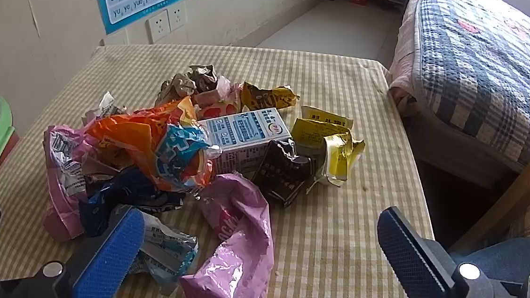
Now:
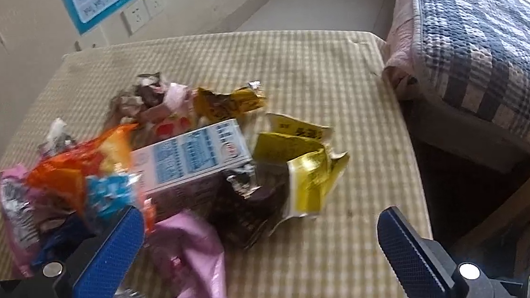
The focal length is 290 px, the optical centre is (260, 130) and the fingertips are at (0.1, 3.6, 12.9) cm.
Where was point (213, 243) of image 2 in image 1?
[259, 198]
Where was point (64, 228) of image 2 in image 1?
[117, 178]
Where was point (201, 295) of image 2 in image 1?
[250, 237]
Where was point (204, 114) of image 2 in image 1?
[245, 105]
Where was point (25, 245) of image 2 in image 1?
[70, 192]
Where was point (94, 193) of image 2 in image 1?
[174, 137]
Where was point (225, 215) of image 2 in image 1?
[268, 179]
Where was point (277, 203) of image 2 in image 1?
[312, 170]
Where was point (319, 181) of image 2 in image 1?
[346, 154]
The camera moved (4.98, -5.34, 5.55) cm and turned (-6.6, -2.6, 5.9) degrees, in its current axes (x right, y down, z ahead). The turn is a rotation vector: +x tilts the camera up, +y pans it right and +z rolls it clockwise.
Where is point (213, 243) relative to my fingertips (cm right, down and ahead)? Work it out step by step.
Match in image 1: (259, 198)
Lens distortion: too large to triangulate
Estimated depth ≈ 19.8 cm
Right of the camera ≈ -3.4 cm
Down from the camera ≈ 8.3 cm
Offset = (right, down, depth) - fingertips = (-3.4, 8.3, 19.8) - (0.1, 3.6, 12.9) = (-3.5, 4.7, 6.9) cm
Between the fingers? no
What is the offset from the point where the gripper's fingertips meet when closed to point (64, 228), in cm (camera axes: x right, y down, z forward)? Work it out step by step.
Match in image 1: (117, 178)
Lens distortion: too large to triangulate
Estimated depth ≈ 18.7 cm
Right of the camera ≈ -16.0 cm
Down from the camera ≈ 8.0 cm
Offset = (right, down, depth) - fingertips = (-16.0, 8.0, 18.7) - (0.1, 3.6, 12.9) = (-16.1, 4.4, 5.8) cm
Between the fingers? no
